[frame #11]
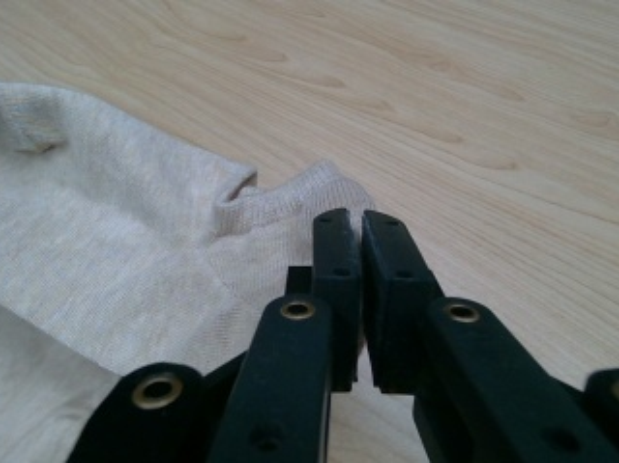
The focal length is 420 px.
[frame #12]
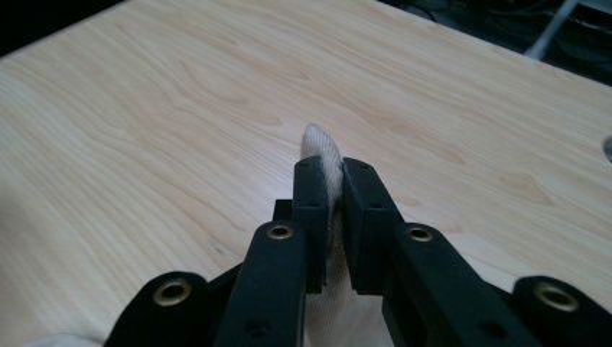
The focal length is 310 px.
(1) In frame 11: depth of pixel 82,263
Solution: 12.9 centimetres.
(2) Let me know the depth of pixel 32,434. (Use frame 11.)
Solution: 14.6 centimetres.
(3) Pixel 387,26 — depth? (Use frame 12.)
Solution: 36.4 centimetres.
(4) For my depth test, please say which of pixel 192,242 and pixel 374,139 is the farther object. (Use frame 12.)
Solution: Pixel 374,139.
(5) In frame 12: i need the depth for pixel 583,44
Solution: 142.2 centimetres.
